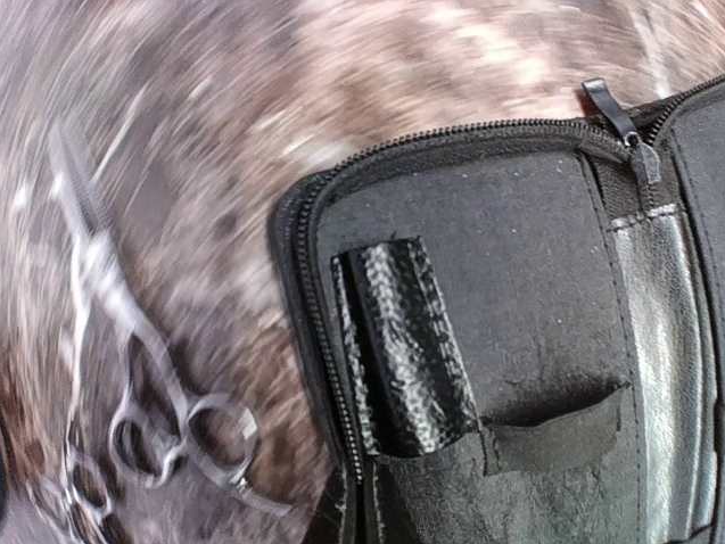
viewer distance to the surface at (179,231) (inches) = 5
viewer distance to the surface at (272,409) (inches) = 4
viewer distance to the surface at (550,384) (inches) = 4
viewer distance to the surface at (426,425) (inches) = 4
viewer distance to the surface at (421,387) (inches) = 4
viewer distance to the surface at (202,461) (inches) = 4
